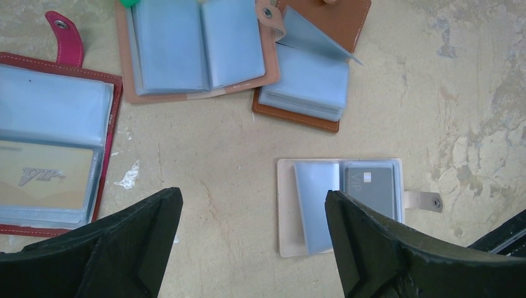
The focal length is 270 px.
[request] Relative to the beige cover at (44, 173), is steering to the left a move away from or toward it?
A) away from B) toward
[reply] B) toward
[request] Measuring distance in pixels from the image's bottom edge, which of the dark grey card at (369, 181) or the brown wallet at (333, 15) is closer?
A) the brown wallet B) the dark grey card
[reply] B) the dark grey card
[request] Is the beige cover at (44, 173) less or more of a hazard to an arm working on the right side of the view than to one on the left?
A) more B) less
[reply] B) less
